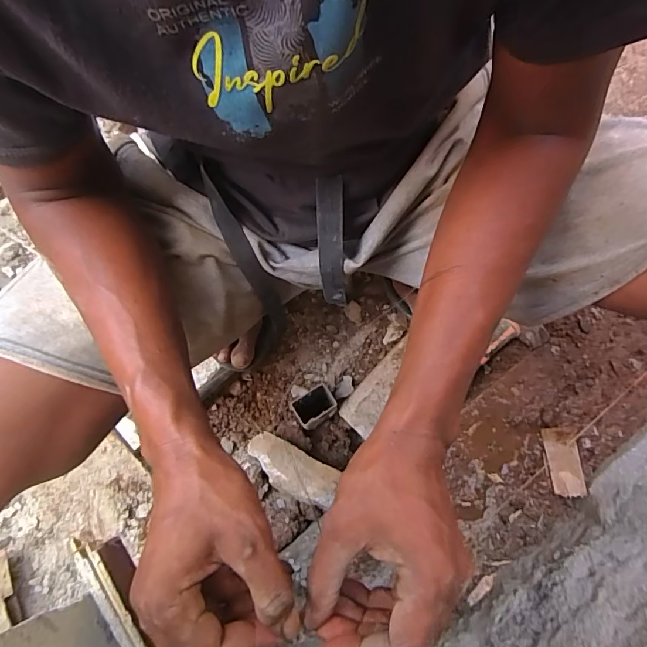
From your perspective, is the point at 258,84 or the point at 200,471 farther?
the point at 200,471

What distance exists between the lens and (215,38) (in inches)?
8.85

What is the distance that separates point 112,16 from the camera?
21.0 centimetres

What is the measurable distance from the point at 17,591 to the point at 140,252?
1.709ft

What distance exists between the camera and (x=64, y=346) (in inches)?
14.51

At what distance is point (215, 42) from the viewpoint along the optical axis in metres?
0.226

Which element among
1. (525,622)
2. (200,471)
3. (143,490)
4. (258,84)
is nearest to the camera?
(258,84)

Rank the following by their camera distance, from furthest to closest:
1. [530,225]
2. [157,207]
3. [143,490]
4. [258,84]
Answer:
[143,490] → [157,207] → [530,225] → [258,84]

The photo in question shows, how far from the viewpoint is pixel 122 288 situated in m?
0.339

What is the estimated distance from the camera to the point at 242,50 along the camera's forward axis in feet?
0.748

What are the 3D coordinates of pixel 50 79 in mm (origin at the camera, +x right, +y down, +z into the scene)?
(-143, -128, 232)

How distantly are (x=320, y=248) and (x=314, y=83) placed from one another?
0.635 feet

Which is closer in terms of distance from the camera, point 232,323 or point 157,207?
point 157,207

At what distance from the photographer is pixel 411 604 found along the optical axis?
236 mm

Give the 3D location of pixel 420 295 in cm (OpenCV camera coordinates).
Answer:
(7.2, -2.1, 33.2)

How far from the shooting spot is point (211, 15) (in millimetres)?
215

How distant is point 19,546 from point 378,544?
23.87 inches

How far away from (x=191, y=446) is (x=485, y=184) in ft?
0.896

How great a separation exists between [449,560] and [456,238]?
0.693 feet

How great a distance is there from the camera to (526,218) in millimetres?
313

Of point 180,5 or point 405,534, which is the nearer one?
point 180,5

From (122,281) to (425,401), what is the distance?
24.2 cm

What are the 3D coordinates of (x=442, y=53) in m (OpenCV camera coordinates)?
(0.070, -0.159, 0.261)
